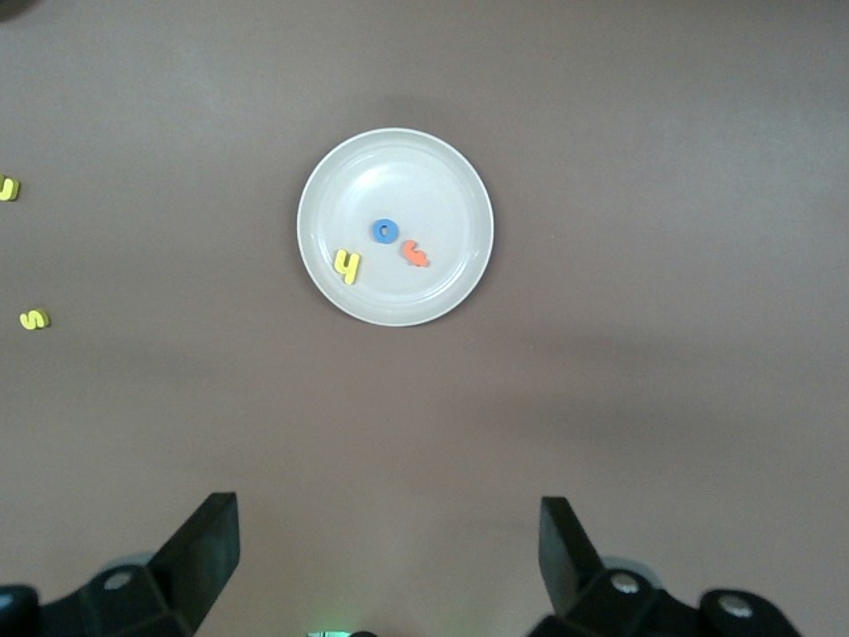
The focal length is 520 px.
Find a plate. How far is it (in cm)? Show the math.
Location: (395, 209)
Opposite edges: (395, 129), (395, 325)
Size in the image = 325 − 129 = 196 px
Physical size ≈ 19.9 cm
Distance = focal length × physical size / size in the image = 520 × 19.9 / 196 = 52.8 cm
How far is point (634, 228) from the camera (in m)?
0.54
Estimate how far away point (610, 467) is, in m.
0.60
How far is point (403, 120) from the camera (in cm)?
51.8
